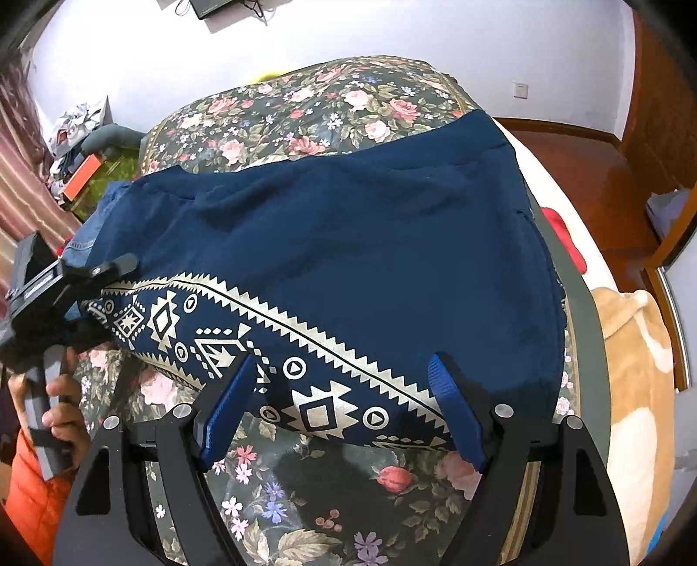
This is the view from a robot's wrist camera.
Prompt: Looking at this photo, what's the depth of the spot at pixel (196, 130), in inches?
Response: ~16.9 inches

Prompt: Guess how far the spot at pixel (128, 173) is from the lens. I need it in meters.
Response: ~1.122 meters

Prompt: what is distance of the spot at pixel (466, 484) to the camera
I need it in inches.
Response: ~4.4 inches

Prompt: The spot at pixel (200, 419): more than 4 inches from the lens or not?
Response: no

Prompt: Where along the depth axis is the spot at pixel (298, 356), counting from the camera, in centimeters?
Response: ~12.6 centimeters

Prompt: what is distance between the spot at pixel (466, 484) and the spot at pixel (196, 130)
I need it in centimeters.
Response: ~65.6 centimeters

